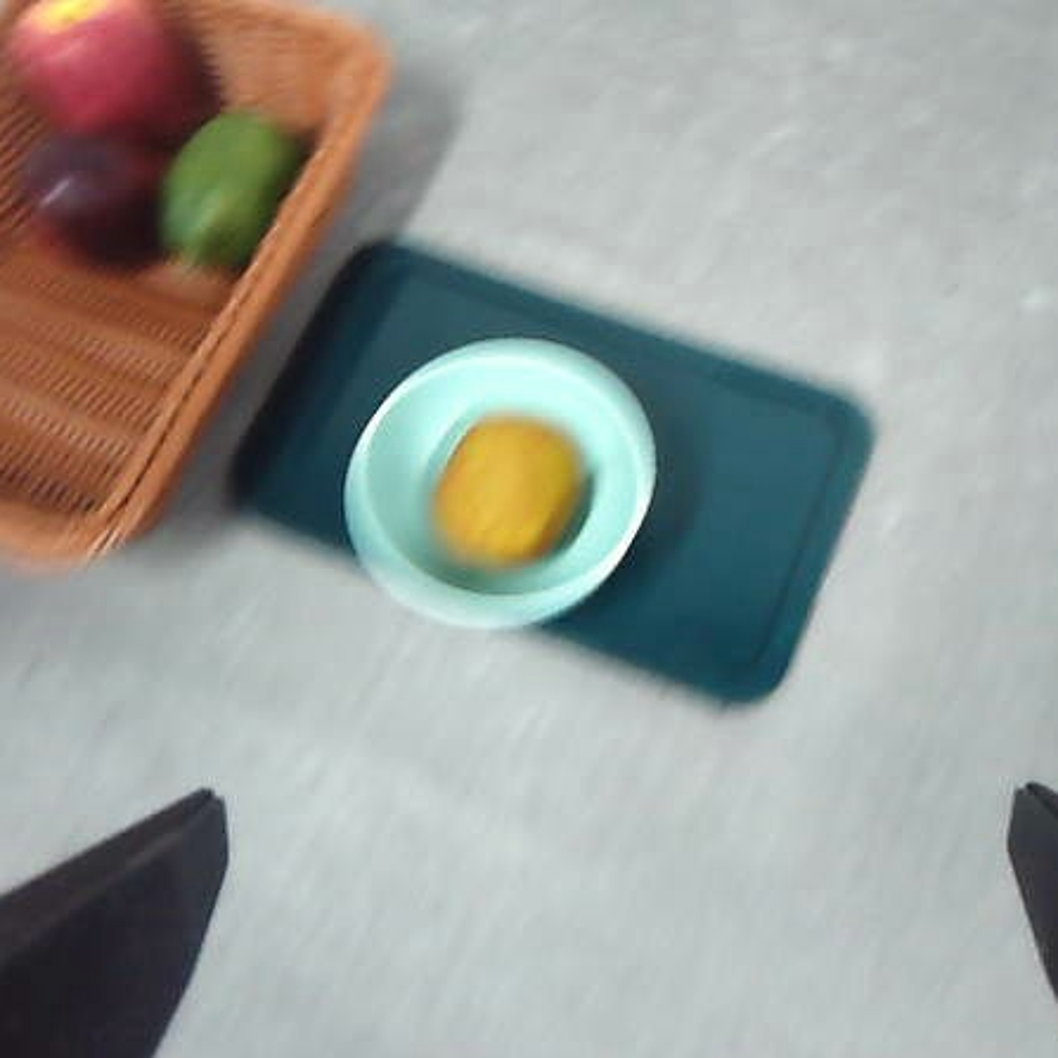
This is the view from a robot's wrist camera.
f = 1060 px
(1) Which would survive longer if the image were gradually cropped from the left: the orange-brown fruit or the red fruit at pixel x=91, y=57?
Solution: The orange-brown fruit.
(2) If every pixel's x is replaced by image width minus x, does the orange-brown fruit then sit to the right or left of the dark purple fruit at pixel x=91, y=192?
Solution: Left.
(3) If objects were handed over in order from the top of the image to the bottom, which of the dark purple fruit at pixel x=91, y=192 or the orange-brown fruit would be handed over last?
Solution: The orange-brown fruit.
